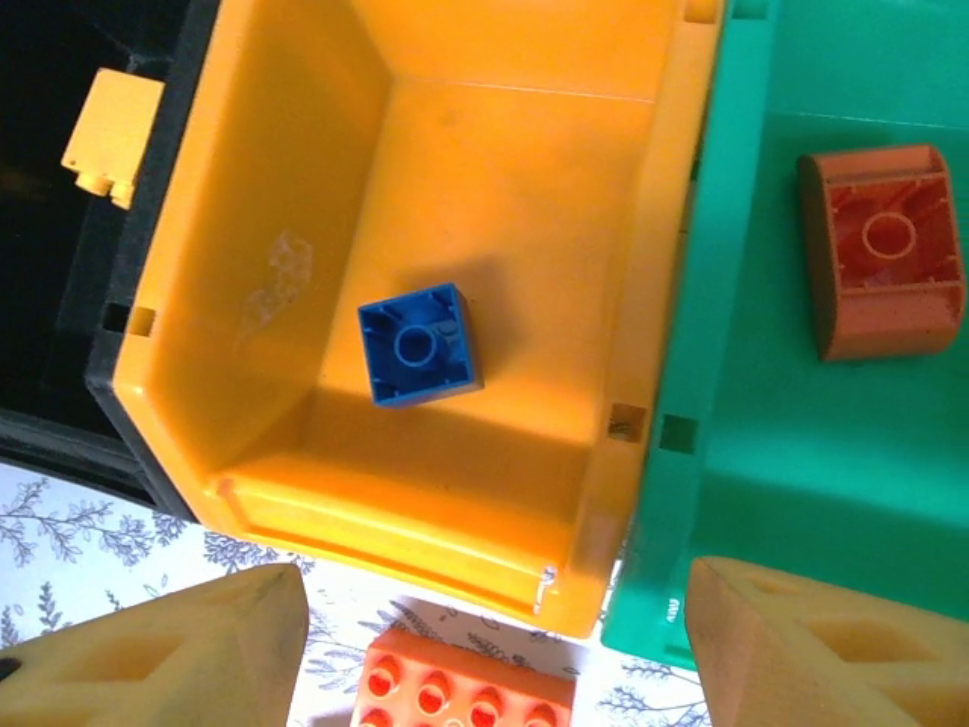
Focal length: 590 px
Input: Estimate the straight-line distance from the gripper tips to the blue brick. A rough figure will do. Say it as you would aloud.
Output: Ten centimetres.
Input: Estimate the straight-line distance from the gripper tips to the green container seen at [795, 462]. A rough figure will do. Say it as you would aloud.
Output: Twelve centimetres.
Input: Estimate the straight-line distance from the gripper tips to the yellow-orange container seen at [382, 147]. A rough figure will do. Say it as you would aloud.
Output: Seventeen centimetres.
